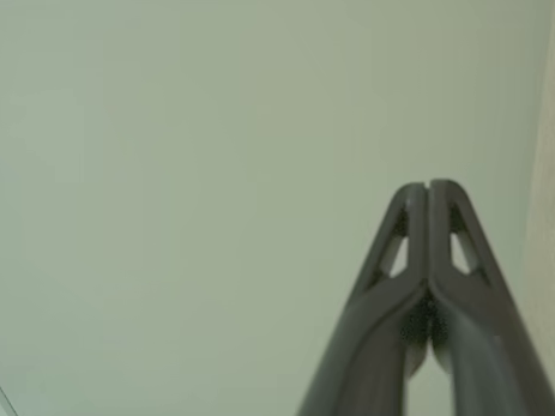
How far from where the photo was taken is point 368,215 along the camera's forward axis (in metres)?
0.92

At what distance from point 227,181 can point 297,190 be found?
0.10 metres

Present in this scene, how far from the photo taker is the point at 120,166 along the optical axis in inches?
36.61

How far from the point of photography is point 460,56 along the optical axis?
0.75m

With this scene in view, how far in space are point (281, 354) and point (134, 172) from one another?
1.433 ft

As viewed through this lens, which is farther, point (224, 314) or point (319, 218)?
point (224, 314)

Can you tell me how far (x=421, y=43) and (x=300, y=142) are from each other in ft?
0.74

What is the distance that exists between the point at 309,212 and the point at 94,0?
0.42 m

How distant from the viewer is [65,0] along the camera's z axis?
31.07 inches

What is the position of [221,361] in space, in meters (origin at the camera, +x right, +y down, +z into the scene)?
(-0.097, 0.279, 1.161)

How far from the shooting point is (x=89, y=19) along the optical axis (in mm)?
800

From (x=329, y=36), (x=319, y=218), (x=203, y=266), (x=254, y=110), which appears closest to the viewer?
(x=329, y=36)

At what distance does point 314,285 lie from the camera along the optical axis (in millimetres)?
1025

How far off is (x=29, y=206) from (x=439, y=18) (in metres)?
0.68

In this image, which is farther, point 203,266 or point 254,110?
point 203,266

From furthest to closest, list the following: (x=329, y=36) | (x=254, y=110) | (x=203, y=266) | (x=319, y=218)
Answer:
1. (x=203, y=266)
2. (x=319, y=218)
3. (x=254, y=110)
4. (x=329, y=36)

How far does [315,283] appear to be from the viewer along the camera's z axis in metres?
1.02

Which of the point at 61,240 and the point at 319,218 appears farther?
the point at 61,240

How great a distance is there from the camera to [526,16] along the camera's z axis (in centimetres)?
70.4

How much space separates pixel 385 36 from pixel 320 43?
0.09 meters

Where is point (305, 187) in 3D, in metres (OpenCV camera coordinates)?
(0.042, -0.031, 0.910)

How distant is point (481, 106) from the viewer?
2.588 feet

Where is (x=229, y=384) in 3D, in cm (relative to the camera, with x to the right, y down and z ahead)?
(-8.4, 33.1, 119.6)
